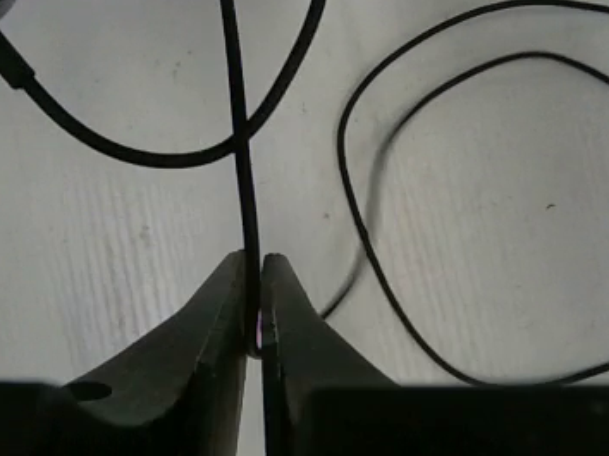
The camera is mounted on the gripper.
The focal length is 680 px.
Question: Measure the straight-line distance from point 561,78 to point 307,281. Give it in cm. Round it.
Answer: approx. 12 centimetres

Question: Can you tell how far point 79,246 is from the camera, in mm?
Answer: approx. 240 millimetres

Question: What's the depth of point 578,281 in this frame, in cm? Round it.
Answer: approx. 24 centimetres

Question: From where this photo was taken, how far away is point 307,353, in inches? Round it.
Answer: approx. 4 inches

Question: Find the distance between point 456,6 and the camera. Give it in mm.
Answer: approx. 238 millimetres

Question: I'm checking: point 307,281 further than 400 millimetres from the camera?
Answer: no

